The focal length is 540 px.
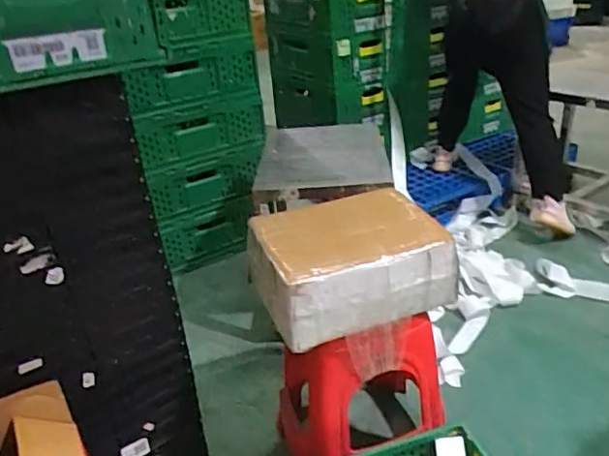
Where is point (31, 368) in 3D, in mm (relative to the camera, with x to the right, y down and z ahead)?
(-514, 264, 1021)

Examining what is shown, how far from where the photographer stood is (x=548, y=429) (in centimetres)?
144.0

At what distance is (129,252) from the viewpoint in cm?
107.6

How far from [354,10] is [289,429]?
1842 millimetres

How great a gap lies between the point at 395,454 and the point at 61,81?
992mm

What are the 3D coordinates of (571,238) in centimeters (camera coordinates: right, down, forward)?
(106.3, 4.2, 215.7)

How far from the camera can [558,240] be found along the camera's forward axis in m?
2.165

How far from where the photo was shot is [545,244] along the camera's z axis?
7.154 ft

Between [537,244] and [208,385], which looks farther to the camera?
[537,244]

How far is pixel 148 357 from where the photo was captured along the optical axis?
117.0 centimetres

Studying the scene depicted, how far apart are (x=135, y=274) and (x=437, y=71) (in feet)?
6.247

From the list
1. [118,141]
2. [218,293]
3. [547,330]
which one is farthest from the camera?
[218,293]

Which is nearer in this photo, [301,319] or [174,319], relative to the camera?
[301,319]

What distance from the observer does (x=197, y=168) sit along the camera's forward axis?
218.9cm

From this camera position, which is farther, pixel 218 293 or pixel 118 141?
pixel 218 293

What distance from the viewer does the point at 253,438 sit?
56.74 inches

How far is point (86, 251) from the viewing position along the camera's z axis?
1025 millimetres

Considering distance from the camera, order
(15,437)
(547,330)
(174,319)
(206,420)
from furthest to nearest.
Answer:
(547,330), (206,420), (174,319), (15,437)

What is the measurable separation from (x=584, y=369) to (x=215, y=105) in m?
1.584

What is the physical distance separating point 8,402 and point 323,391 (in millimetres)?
599

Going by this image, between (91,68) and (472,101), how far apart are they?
1953 mm

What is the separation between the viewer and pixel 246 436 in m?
1.447

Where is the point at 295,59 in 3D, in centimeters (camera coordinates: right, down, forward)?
(-4.1, -79.6, 256.3)
